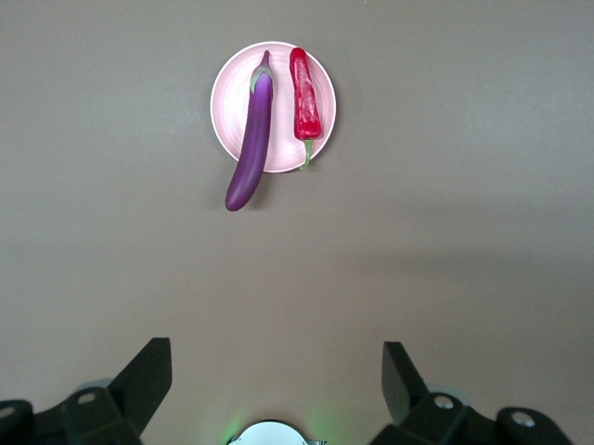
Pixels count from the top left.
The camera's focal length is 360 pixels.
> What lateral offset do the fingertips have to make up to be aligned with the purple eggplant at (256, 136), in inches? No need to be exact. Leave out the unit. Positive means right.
-2
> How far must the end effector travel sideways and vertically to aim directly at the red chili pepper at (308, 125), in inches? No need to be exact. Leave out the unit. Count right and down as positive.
1, -7
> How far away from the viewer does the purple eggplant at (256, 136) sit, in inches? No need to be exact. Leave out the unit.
21
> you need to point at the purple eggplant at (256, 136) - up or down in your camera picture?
up
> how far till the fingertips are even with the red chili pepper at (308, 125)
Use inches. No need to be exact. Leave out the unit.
16
